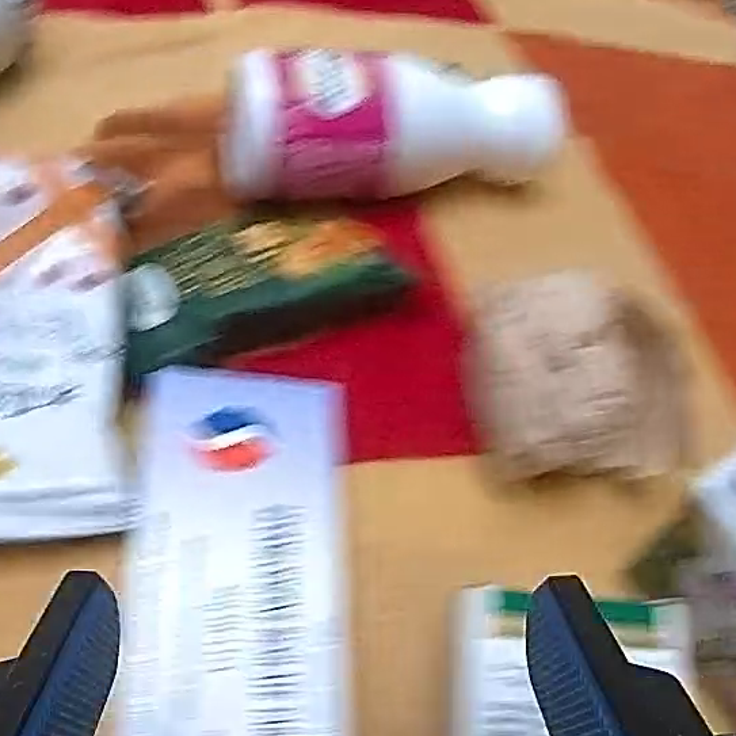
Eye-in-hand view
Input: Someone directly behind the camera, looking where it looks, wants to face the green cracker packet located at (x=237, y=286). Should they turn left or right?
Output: left
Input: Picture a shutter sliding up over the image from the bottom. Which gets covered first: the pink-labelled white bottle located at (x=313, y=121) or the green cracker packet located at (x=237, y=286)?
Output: the green cracker packet
